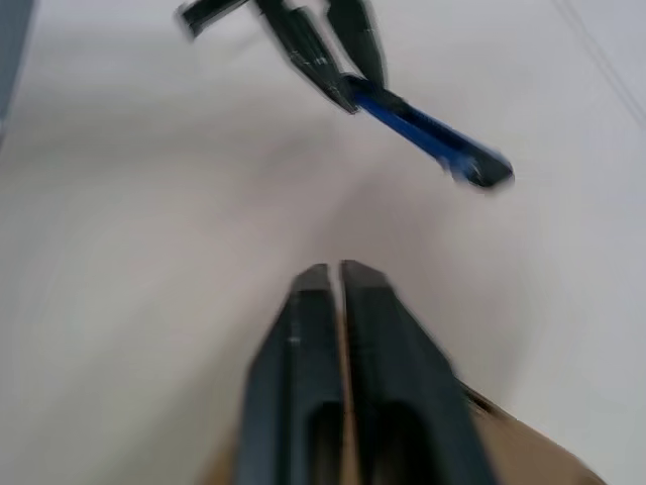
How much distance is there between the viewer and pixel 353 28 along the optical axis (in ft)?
0.583

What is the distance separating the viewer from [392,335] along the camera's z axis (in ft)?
0.222

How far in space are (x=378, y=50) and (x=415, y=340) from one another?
16.0 centimetres

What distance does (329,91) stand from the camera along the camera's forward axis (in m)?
0.179

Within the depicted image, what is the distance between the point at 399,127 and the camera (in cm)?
16.4

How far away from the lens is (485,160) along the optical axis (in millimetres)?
138

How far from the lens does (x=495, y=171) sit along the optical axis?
13.8 cm

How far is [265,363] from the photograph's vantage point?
6.5 cm

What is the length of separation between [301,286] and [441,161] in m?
0.094

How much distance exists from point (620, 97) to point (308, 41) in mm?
247

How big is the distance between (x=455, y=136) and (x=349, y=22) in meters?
0.076

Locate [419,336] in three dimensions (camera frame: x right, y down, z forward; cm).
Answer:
(1.8, 1.6, 6.8)

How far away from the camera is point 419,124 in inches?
6.21

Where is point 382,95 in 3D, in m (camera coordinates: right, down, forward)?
(0.030, -0.066, 0.179)

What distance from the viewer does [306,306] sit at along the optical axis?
0.240 feet

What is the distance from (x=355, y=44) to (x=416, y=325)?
0.504ft

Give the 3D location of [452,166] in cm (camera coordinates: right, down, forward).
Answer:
(4.9, -2.8, 14.3)

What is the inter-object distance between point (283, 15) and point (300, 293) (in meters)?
0.138
